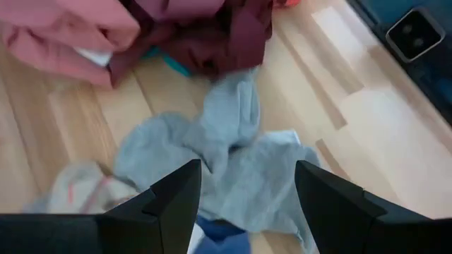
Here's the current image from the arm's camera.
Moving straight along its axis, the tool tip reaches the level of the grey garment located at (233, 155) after 88 mm.
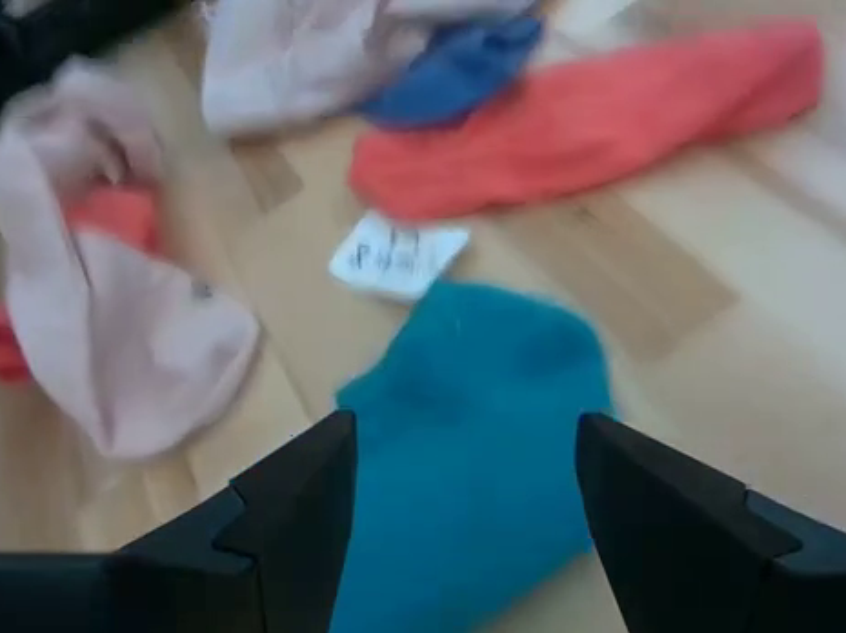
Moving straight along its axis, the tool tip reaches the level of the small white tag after 122 mm.
